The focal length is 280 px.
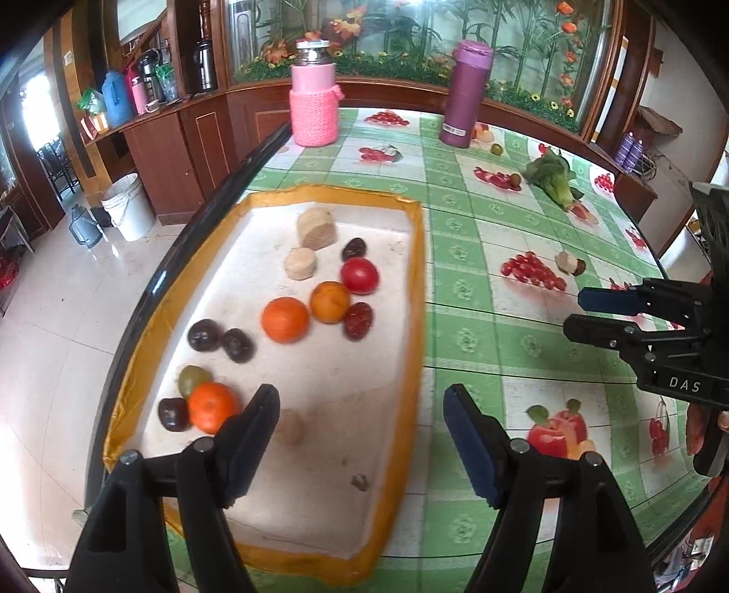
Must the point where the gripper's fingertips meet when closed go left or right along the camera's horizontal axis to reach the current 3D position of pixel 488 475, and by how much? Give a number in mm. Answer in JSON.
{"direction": "right", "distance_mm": 38}

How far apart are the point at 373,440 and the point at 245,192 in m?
0.321

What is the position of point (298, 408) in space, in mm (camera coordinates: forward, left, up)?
(181, 42, -64)

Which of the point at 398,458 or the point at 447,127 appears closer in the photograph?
the point at 398,458

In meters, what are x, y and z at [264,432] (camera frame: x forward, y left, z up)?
(0.089, 0.034, -0.042)

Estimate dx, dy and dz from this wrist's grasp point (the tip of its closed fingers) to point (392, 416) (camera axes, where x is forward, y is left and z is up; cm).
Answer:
(4.9, -2.2, -3.4)

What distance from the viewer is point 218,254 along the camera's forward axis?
0.240 meters

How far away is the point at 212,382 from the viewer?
0.532ft

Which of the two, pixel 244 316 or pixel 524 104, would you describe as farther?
pixel 524 104

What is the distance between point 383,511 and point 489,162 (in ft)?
1.754

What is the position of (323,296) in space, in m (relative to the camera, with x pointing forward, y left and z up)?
(0.201, 0.027, 0.013)

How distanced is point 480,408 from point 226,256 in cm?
26.6

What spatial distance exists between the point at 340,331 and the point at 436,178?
0.919 ft

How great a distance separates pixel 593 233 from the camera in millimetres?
339

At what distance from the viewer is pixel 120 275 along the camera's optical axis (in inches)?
46.55

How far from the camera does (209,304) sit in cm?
22.4

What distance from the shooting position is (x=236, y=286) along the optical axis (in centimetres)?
23.6

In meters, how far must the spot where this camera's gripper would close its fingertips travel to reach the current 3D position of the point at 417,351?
0.045

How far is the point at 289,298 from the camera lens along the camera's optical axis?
199 millimetres

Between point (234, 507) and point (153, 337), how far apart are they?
13.5 centimetres

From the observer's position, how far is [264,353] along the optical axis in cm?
20.3

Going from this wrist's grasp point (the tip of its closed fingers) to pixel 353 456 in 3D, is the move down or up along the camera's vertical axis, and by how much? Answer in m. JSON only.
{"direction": "down", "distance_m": 0.057}

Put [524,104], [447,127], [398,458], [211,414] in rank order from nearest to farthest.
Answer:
[398,458], [211,414], [447,127], [524,104]

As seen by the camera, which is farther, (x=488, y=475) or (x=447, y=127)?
(x=447, y=127)

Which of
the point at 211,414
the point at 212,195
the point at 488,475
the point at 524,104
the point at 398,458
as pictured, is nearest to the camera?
the point at 488,475

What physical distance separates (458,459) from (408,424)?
0.227ft

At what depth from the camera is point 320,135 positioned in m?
0.378
